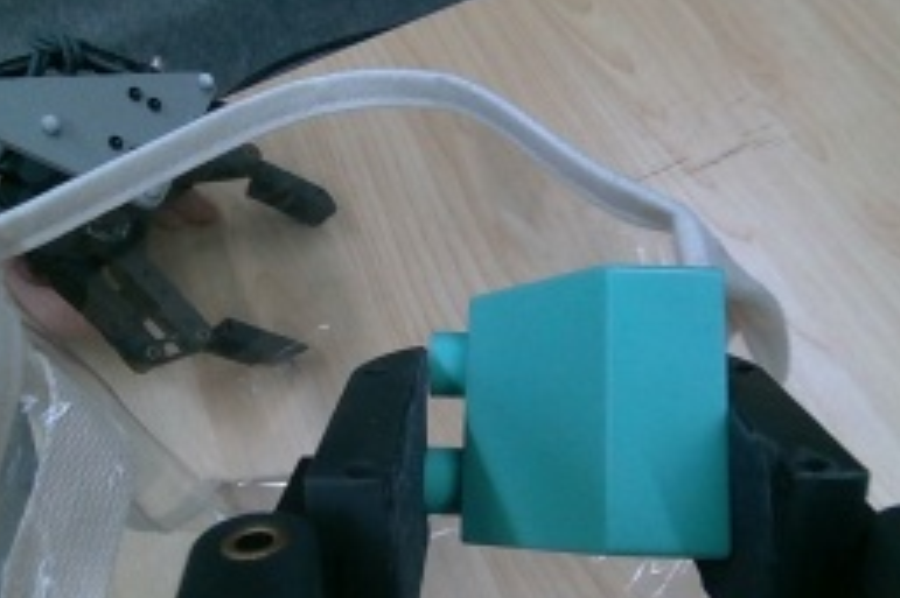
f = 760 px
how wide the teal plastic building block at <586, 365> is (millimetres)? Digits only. 32
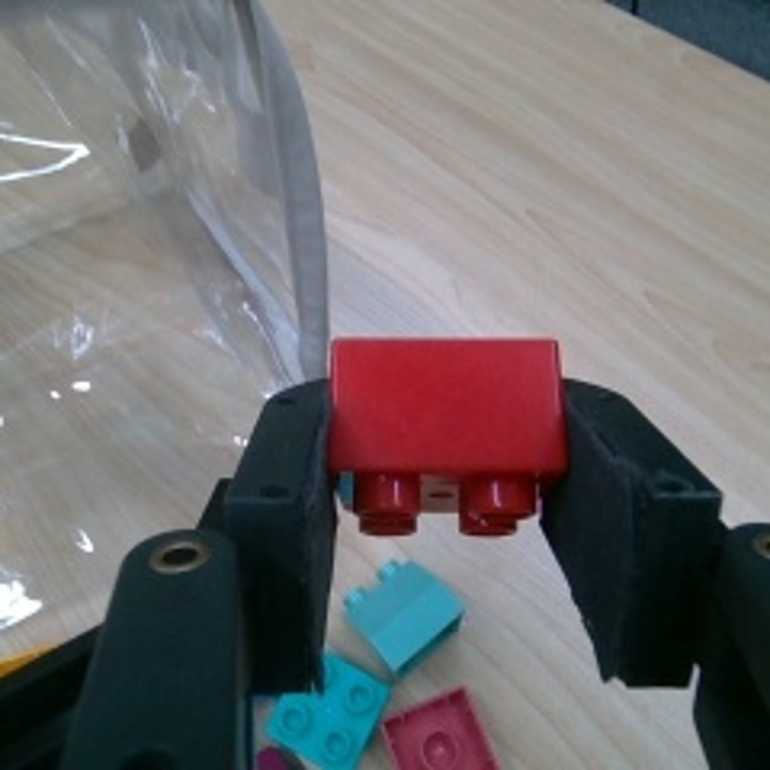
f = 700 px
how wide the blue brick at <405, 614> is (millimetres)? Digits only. 30
